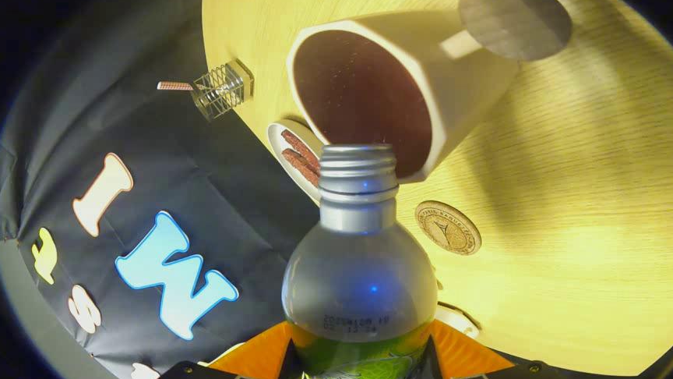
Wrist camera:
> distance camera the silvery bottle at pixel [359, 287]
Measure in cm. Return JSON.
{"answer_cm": 7.5}
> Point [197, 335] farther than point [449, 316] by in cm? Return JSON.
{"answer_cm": 14.3}
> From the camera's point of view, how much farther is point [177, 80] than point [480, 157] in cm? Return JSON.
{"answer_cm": 44.5}
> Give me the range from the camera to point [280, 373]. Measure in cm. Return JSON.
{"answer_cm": 7.5}
